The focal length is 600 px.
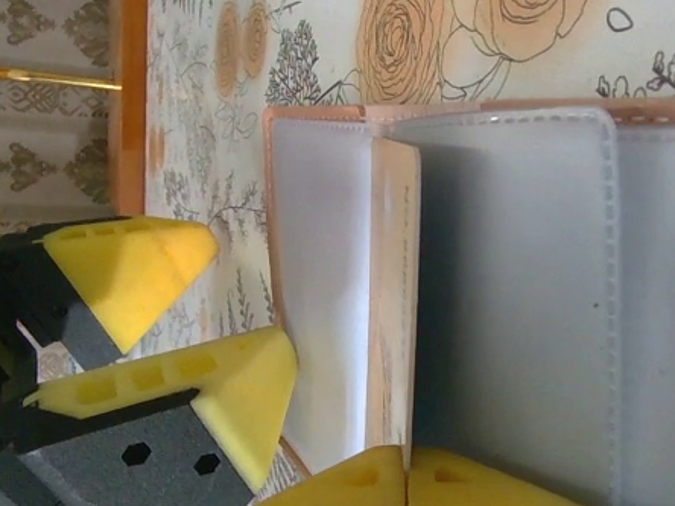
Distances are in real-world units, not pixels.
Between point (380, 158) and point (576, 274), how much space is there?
5.2cm

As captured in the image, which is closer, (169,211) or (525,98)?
(525,98)

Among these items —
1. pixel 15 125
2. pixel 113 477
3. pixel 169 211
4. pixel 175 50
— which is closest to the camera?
pixel 113 477

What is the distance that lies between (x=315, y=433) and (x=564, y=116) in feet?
0.382

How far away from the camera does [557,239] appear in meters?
0.079

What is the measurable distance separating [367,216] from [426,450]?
0.060 metres

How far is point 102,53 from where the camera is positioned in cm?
63.4

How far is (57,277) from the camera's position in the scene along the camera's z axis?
9.37 inches

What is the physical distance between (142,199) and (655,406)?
1.560ft

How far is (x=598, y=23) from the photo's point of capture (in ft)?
0.252

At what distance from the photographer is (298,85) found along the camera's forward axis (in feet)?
0.590

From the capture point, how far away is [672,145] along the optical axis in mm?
64

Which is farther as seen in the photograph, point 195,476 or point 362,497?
point 195,476

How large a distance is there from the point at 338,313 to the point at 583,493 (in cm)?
8.2

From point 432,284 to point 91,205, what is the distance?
2.032 feet

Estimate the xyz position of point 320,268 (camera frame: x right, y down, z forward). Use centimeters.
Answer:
(-0.4, 0.4, 16.0)

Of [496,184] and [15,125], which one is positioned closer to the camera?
[496,184]

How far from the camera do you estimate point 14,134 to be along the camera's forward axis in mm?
619

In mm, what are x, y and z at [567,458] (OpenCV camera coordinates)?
(32, 29, 79)

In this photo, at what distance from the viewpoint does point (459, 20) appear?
0.106 metres

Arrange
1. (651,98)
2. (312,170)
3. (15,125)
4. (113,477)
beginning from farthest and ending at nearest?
(15,125)
(312,170)
(113,477)
(651,98)

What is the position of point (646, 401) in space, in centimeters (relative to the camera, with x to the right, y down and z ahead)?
(3.8, 1.8, 6.9)

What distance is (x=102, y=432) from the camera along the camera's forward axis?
0.438 ft
